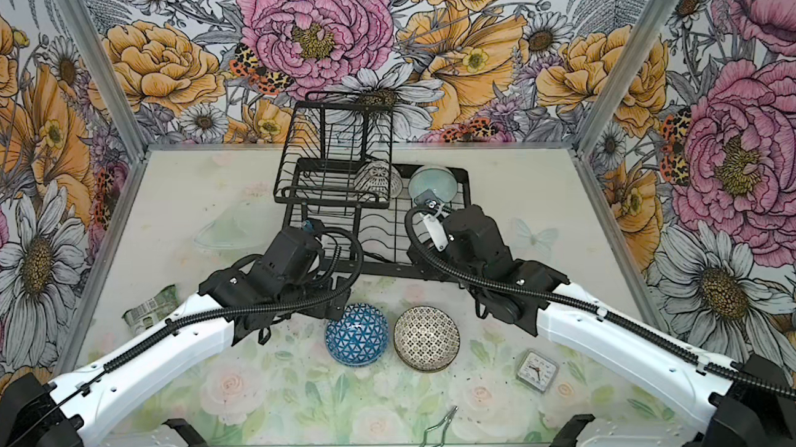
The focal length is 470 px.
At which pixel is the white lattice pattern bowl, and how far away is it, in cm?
(387, 182), 83.5 cm
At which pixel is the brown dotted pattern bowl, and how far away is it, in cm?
(427, 339), 87.6 cm
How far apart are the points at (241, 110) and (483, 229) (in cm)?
77.9
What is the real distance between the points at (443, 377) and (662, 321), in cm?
50.3
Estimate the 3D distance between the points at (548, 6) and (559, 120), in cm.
34.6
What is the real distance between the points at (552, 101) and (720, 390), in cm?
87.1
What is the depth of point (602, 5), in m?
0.98
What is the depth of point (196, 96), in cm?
116.2
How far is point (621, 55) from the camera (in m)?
1.07
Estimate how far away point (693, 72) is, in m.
0.90
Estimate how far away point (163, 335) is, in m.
0.49
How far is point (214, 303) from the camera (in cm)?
54.2
